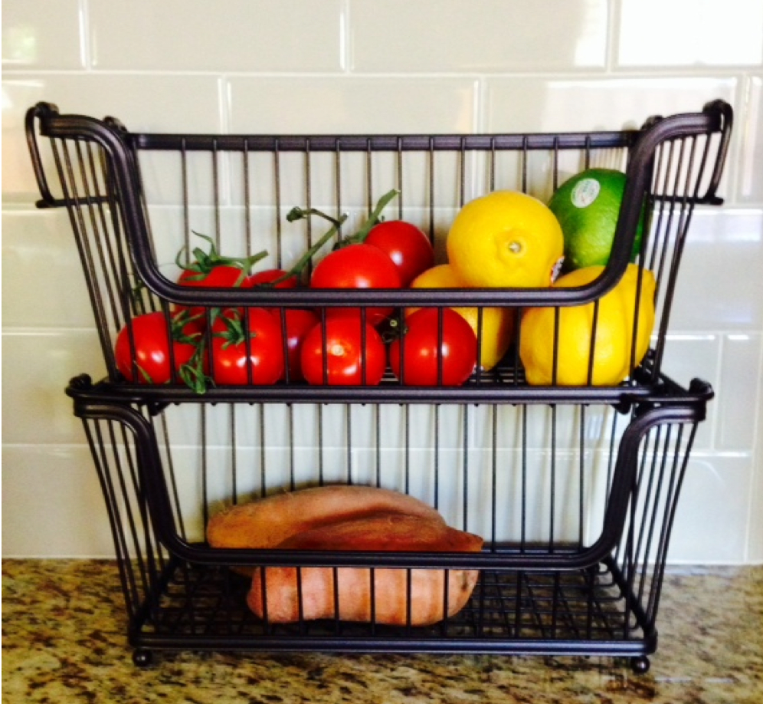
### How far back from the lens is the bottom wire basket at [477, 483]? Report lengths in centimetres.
Close to 76.9 centimetres.

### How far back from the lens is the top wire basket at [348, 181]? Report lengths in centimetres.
Close to 73.8 centimetres.

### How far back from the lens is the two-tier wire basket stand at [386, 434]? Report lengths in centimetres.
Close to 76.7 centimetres.

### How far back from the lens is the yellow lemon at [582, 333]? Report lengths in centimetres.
Close to 61.7 centimetres.

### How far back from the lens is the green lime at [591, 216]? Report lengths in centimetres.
Close to 66.4 centimetres.

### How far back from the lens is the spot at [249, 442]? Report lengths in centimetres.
Close to 77.2 centimetres.

